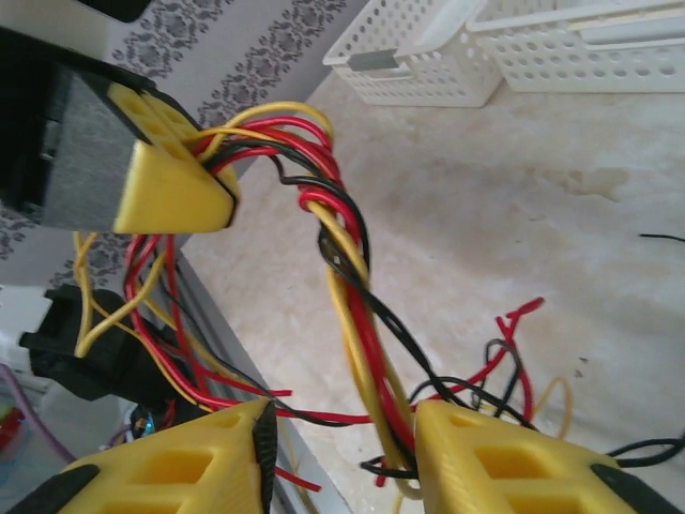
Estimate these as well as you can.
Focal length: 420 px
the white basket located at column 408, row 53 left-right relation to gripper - Right
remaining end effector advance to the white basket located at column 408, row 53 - 35.7 cm
